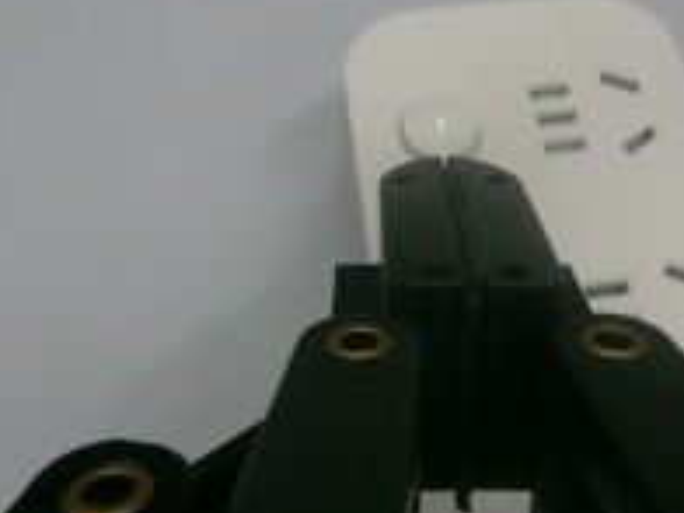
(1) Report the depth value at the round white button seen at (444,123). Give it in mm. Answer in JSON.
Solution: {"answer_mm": 145}
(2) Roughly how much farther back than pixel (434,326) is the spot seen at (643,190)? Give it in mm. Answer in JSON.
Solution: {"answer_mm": 56}
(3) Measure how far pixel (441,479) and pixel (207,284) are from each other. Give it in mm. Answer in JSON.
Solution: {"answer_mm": 88}
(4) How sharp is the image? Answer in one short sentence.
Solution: The image is somewhat blurry and low in resolution.
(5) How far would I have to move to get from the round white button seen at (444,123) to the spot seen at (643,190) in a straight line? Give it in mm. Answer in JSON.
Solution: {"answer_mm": 39}
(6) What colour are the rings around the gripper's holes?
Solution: Brass or gold
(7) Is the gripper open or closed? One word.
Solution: Closed
